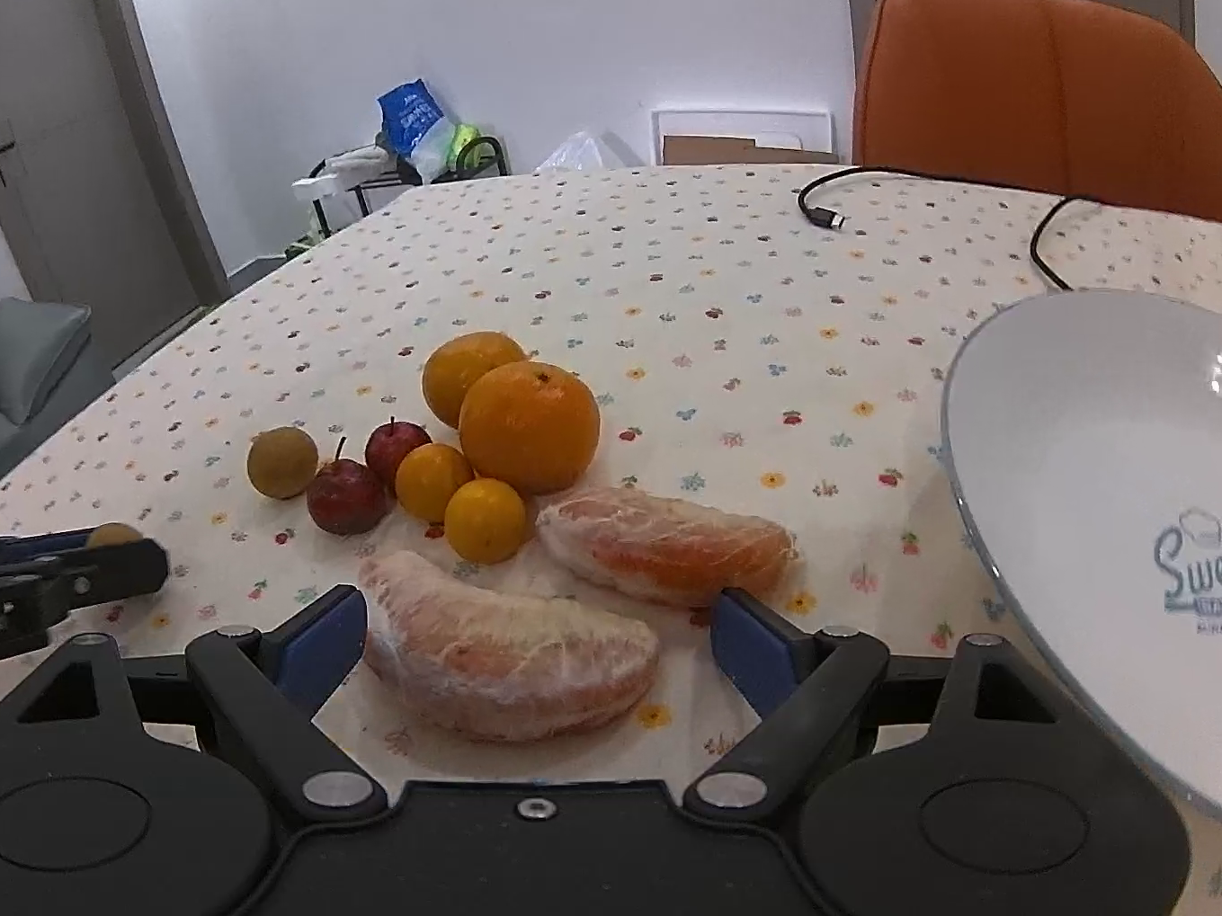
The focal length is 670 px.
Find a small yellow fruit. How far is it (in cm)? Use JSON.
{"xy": [429, 476], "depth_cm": 20.6}
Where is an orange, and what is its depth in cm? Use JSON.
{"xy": [529, 428], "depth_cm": 19.9}
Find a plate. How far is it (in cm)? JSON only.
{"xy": [1089, 412], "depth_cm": 16.9}
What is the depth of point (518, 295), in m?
0.34
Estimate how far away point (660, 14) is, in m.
1.42
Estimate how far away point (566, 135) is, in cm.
174.9
